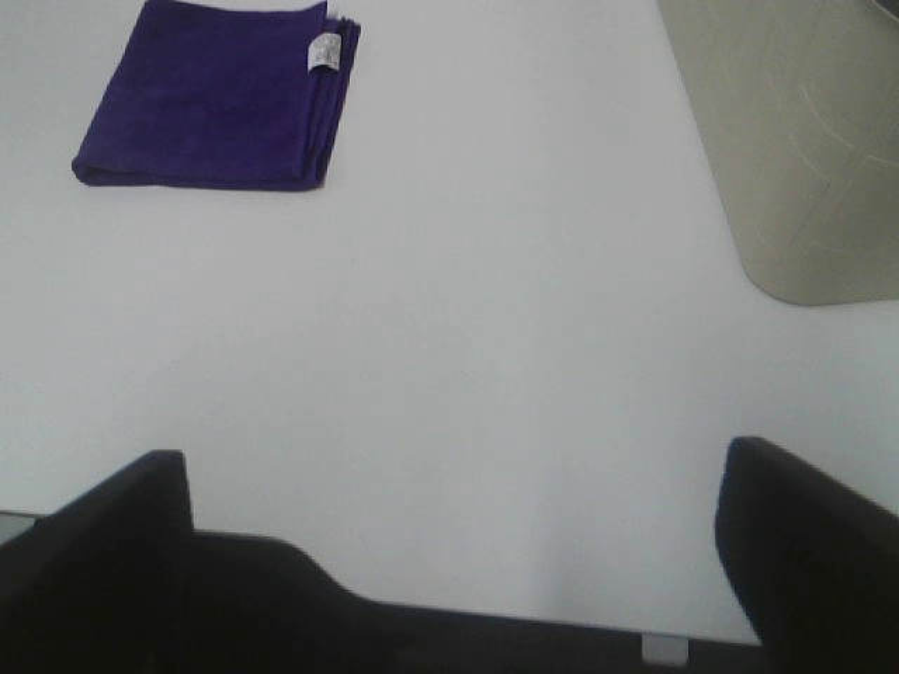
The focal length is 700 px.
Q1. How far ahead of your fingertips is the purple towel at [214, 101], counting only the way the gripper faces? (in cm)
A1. ~40.7 centimetres

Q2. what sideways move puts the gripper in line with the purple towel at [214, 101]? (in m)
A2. left by 0.153 metres

